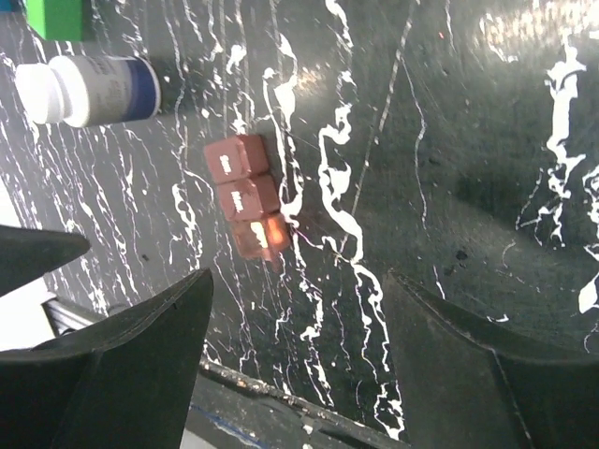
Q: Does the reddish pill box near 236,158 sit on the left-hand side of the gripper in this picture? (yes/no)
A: Yes
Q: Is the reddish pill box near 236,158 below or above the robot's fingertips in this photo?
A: Above
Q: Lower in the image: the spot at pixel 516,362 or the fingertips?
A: The spot at pixel 516,362
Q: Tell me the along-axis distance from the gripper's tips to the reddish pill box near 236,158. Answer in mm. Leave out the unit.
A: 111
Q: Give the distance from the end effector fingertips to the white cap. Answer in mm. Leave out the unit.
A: 228
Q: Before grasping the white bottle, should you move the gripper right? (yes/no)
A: No
